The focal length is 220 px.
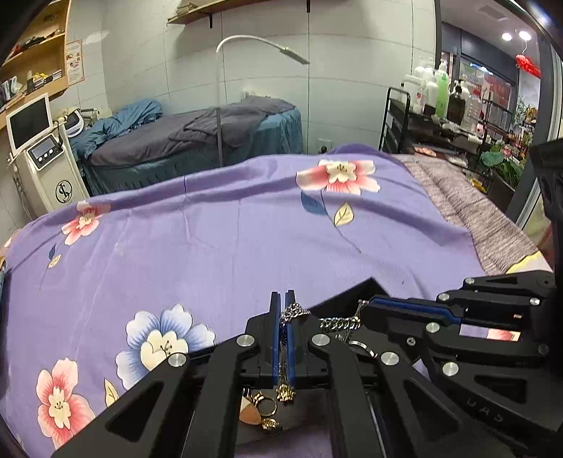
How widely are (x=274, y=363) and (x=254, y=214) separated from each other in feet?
1.01

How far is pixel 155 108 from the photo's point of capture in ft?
4.60

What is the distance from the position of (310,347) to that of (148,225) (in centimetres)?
40.2

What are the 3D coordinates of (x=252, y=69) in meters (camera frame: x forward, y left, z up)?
(1.155, 0.190, 1.031)

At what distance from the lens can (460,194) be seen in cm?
33.9

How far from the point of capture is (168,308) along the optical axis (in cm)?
24.1

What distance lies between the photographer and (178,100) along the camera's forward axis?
1.44m

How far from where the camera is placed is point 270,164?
46.4 centimetres

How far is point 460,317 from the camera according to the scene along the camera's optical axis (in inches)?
3.16

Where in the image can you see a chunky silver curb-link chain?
[336, 323]

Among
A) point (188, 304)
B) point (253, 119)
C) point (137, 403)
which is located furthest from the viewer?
point (253, 119)

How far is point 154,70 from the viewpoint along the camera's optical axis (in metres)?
1.31

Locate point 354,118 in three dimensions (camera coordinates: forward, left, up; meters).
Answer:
(1.163, -0.436, 0.670)

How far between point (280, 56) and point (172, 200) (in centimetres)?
120.5

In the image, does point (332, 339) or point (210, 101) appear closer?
point (332, 339)

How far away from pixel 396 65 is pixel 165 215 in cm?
131.4

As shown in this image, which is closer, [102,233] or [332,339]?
[332,339]

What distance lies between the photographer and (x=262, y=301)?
0.806 feet
